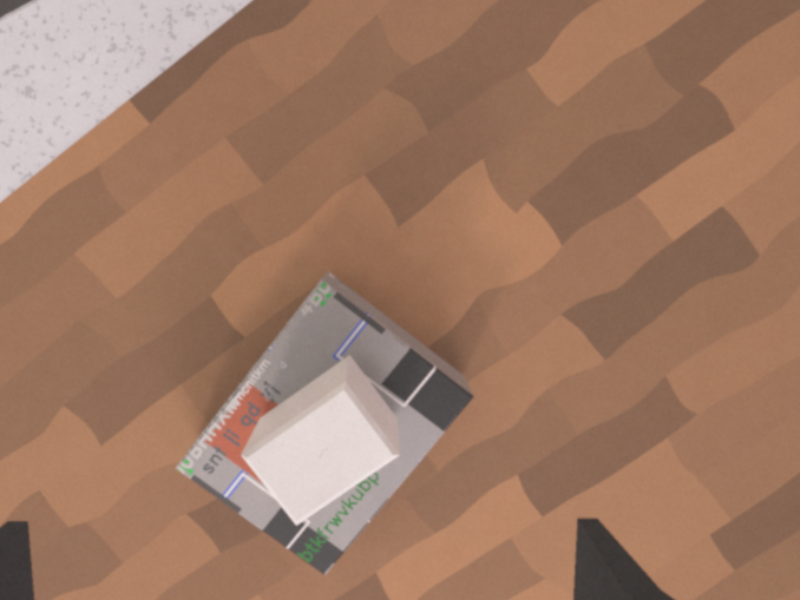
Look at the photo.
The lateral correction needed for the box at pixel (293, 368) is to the left.
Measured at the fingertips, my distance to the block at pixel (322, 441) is 53 millimetres.
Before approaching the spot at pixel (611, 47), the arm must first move 98 millimetres to the right and 127 millimetres up.
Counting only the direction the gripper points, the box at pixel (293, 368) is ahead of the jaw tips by 87 millimetres.
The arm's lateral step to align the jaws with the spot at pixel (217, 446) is 38 millimetres to the left.
